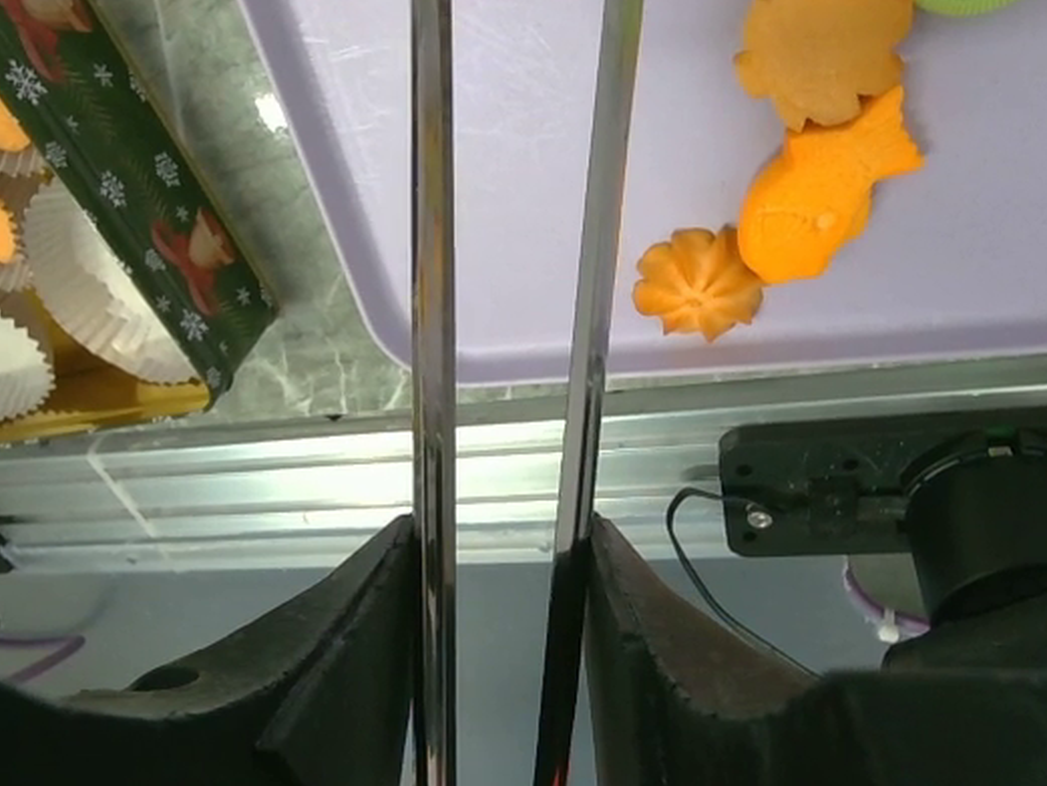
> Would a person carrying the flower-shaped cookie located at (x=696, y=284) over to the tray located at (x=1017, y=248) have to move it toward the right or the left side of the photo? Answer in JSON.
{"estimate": "right"}
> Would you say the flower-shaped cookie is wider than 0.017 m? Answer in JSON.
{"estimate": true}
